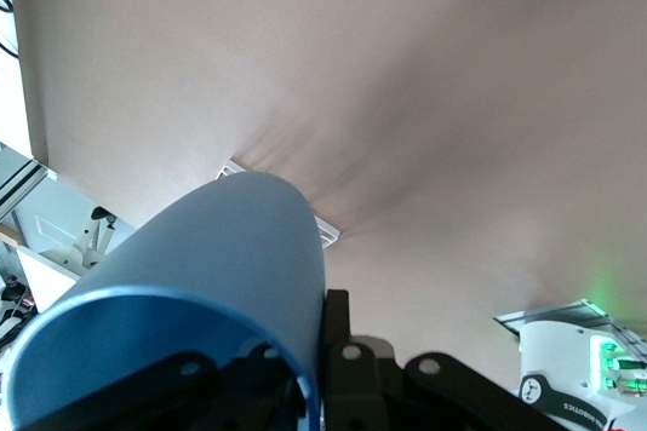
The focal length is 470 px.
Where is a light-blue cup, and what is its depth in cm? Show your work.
Location: (219, 275)
Opposite edges: (60, 299), (322, 304)
Span in pixels = sqrt((322 - 60)^2 + (304 - 299)^2) = 262 px
True span ≈ 7.1 cm
Depth = focal length * true span / span in pixels = 470 * 7.1 / 262 = 12.7 cm
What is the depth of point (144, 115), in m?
0.773
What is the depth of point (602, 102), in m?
0.446
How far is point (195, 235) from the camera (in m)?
0.135
